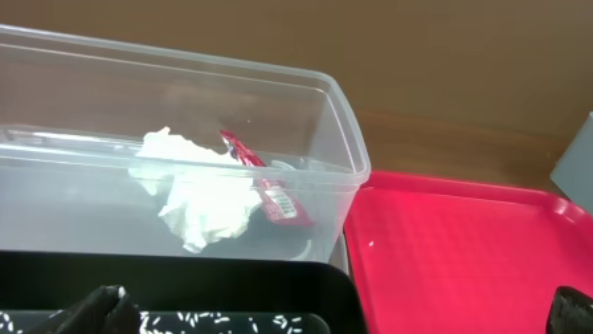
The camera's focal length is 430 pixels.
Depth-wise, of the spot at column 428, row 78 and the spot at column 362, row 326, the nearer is the spot at column 362, row 326.
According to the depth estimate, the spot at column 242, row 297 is 29.8 cm from the camera.
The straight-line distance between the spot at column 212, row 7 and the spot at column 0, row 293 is 40.2 cm.
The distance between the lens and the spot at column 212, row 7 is 55.6 cm.
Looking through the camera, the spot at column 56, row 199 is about 27.1 cm away.
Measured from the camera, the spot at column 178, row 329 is 28.2 cm away.
